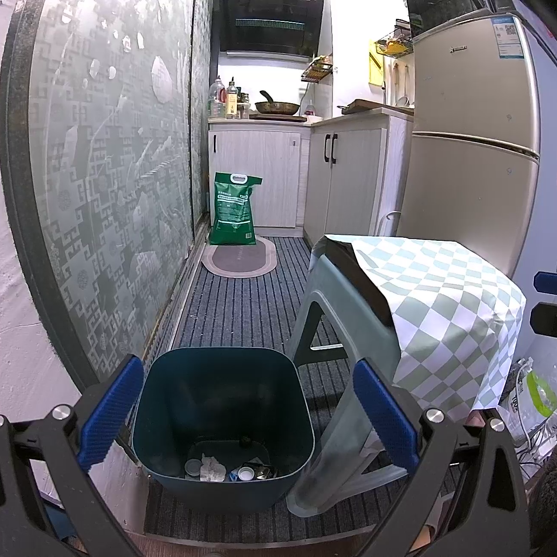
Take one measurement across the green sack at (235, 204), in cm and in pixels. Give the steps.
True span: about 41.3 cm
Endpoints: (232, 244), (238, 174)
Span in the image = sqrt((238 - 232)^2 + (244 - 174)^2) = 70 px
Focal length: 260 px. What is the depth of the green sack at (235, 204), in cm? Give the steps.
Distance from the camera = focal length * true span / span in the image = 260 * 41.3 / 70 = 153.4 cm
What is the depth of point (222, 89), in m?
1.219
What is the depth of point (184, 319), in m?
0.913
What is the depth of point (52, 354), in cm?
20.5
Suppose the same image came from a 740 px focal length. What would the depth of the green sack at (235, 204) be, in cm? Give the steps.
Distance from the camera = focal length * true span / span in the image = 740 * 41.3 / 70 = 436.6 cm
